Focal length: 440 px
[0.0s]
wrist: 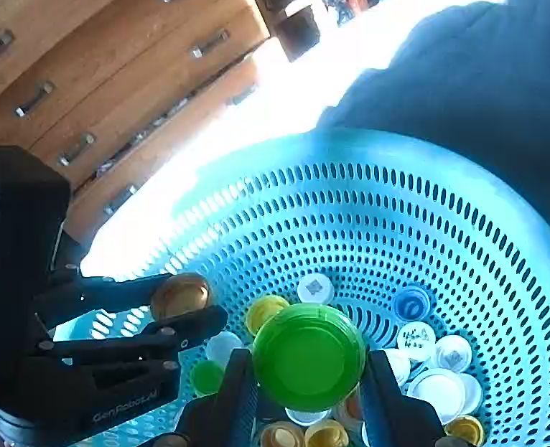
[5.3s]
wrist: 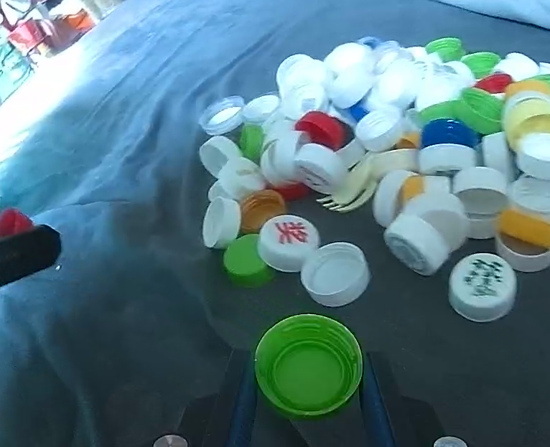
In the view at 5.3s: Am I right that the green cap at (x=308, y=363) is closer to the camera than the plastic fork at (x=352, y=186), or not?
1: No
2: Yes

2

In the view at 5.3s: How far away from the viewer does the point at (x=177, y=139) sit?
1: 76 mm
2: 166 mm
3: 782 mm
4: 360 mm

4

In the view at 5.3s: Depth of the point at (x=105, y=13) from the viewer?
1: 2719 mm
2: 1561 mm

2

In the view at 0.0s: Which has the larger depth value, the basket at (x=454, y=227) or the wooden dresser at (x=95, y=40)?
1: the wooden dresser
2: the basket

1

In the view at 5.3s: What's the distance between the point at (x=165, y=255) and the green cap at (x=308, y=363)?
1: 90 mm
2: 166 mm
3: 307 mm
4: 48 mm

2

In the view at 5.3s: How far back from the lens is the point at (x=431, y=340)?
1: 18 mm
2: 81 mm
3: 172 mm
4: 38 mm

3

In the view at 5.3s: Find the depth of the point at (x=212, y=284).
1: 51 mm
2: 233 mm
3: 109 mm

2

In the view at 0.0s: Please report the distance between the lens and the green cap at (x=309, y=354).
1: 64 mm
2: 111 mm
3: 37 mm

2

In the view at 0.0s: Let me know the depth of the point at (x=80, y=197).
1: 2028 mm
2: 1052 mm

2

